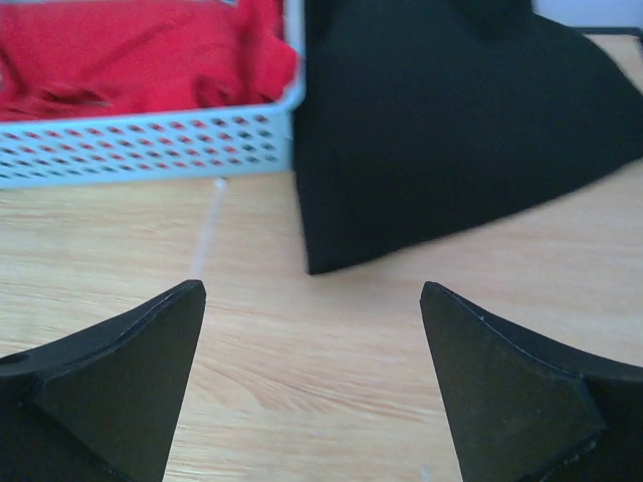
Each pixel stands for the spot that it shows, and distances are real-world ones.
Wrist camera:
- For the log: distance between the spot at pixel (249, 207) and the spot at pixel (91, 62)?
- Around 19.2 cm.
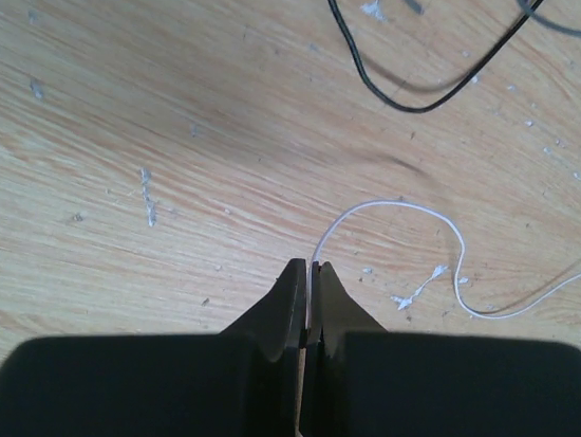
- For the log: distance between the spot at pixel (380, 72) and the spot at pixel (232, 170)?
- Around 8.2 cm.
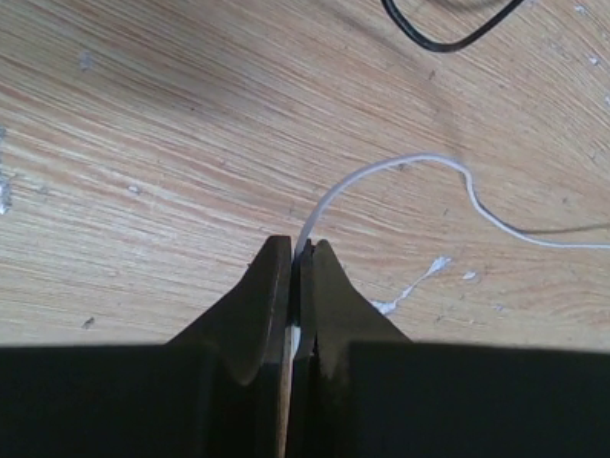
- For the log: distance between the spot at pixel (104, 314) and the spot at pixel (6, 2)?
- Around 9.7 cm.
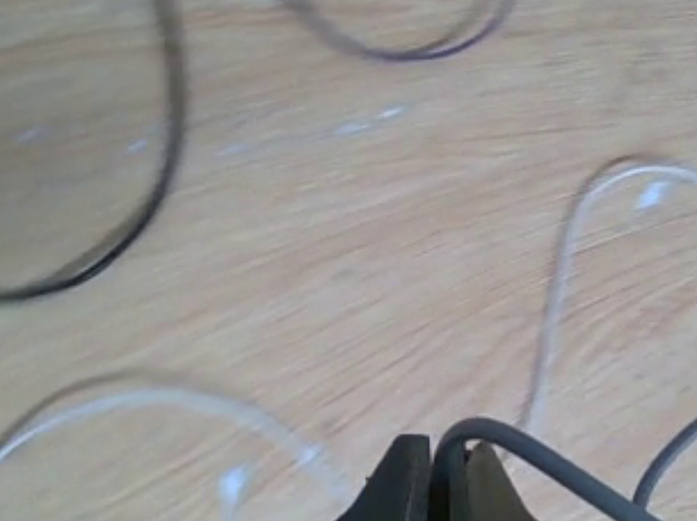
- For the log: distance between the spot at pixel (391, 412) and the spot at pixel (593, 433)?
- Around 7.9 cm.
